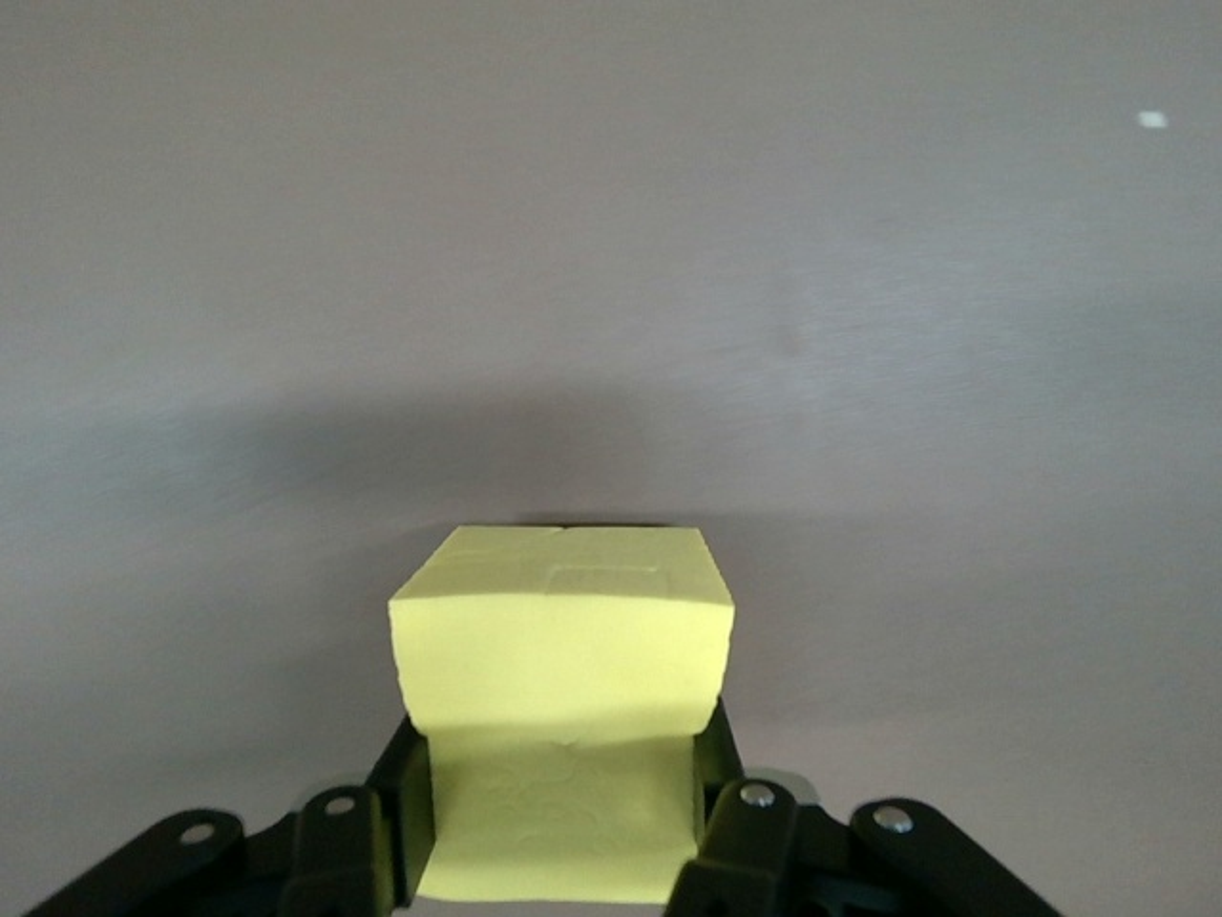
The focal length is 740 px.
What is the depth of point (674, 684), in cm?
13.1
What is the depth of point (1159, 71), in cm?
20.0
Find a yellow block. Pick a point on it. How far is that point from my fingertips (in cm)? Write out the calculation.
Where the fingertips would meet: pixel (567, 730), depth ≈ 16.4 cm
Yellow block: pixel (562, 650), depth ≈ 12.9 cm
Ahead = object depth − fingertip depth = 12.9 − 16.4 = -3.5 cm
Right of the fingertips ≈ 0.1 cm
Down from the fingertips ≈ -2.7 cm
Total distance = √(ahead² + right² + down²) = √((-3.5)² + 0.1² + (-2.7)²) = 4.4 cm
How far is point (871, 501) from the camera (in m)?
0.21
